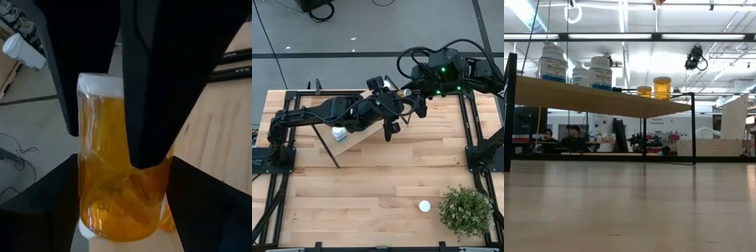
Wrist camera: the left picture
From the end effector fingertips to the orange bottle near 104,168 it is 25 mm.
